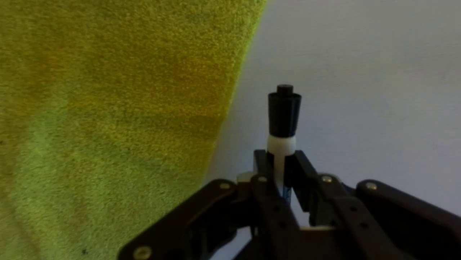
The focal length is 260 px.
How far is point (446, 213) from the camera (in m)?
0.102
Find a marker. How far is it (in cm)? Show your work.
Location: (283, 99)
Endpoints: (267, 141), (295, 144)
Span in the image = √((295 − 267)² + (144 − 141)²) = 28 px
Physical span ≈ 1.6 cm
Depth = focal length × physical span ÷ span in the image = 260 × 1.6 ÷ 28 = 14.9 cm
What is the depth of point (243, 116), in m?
0.194
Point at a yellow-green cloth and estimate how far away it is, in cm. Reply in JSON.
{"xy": [120, 67], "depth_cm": 18.0}
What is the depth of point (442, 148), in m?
0.198
